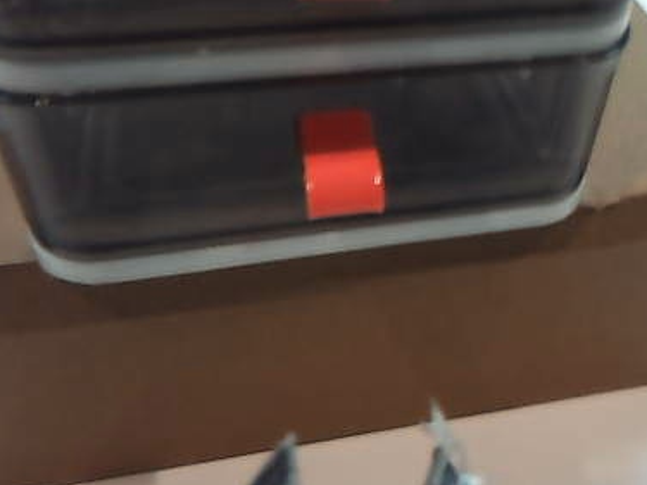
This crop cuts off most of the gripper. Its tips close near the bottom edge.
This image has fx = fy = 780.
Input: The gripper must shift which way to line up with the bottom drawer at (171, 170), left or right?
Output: Left, no doubt.
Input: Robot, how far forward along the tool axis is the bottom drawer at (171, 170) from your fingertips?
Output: 3.2 in more.
